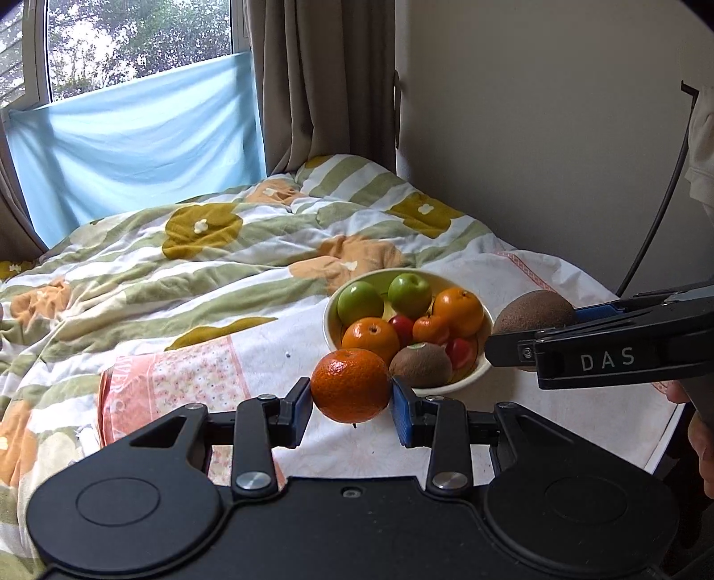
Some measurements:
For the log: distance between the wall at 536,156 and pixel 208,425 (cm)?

roughly 111.8 cm

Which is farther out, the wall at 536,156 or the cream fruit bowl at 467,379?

the wall

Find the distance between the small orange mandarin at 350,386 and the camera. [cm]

roughly 13.2 cm

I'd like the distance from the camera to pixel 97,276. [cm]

roughly 76.4 cm

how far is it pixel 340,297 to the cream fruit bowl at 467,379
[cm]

roughly 16.6 cm

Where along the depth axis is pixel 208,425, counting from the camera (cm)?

roughly 9.2 cm

